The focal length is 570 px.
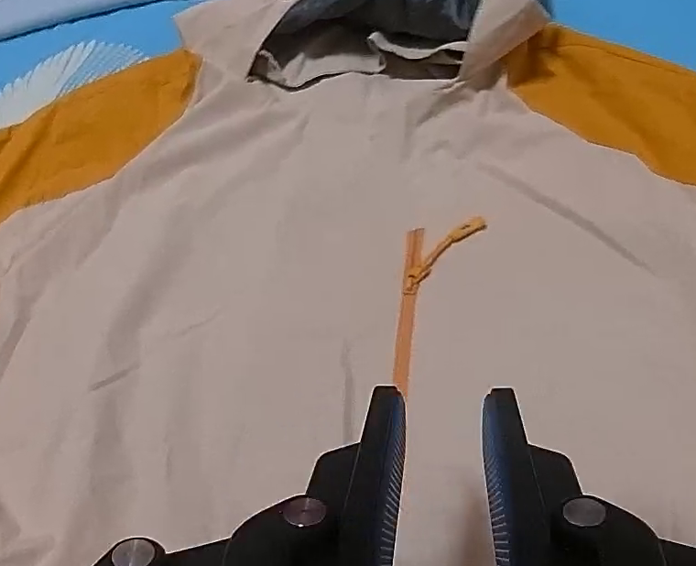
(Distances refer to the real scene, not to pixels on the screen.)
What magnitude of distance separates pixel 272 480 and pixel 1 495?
0.567ft

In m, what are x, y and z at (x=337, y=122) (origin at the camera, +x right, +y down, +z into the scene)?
(-0.008, -0.100, 0.344)

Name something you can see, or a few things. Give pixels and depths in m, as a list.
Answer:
- spread hooded jacket (255, 277): 0.301 m

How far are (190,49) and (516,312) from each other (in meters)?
0.284

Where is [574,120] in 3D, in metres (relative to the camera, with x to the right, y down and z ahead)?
(0.138, -0.101, 0.319)

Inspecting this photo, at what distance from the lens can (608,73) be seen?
326 mm

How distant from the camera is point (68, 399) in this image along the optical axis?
288mm

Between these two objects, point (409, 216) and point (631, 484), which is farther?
point (409, 216)

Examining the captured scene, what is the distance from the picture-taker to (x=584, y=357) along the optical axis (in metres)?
0.244

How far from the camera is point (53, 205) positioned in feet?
1.207

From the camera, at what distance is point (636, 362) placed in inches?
9.30

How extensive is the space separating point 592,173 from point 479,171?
66mm

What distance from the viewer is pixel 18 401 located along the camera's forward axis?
296 mm

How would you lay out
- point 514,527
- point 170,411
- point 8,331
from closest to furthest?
point 514,527, point 170,411, point 8,331

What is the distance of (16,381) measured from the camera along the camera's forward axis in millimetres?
303

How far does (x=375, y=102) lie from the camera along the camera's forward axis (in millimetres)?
349

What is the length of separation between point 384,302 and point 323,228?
2.26 inches

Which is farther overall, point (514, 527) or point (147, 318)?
point (147, 318)
